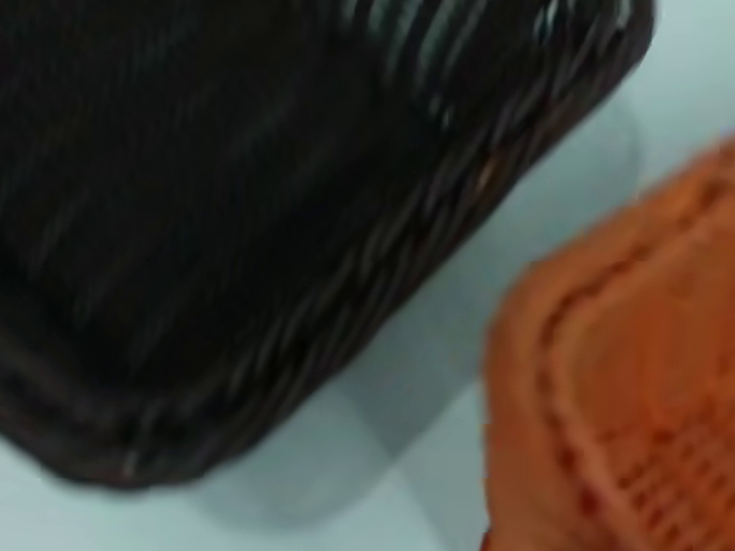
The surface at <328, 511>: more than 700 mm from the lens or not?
no
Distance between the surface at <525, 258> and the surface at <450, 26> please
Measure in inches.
3 in
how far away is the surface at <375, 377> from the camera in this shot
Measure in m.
0.31 m
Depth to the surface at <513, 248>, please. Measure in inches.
13 in
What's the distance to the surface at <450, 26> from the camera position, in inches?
13 in
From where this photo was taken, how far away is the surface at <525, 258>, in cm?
34 cm
